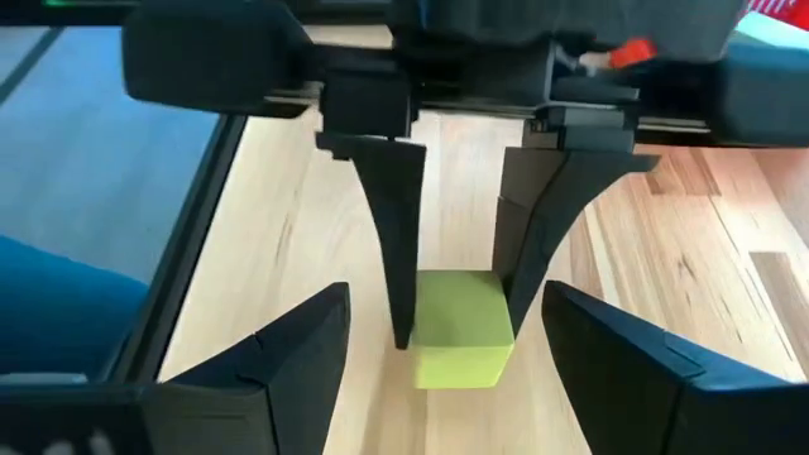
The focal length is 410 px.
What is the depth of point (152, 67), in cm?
9.1
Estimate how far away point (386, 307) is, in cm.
21.9
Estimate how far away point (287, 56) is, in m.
0.102
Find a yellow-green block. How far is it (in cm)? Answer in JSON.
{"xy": [462, 340], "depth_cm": 12.6}
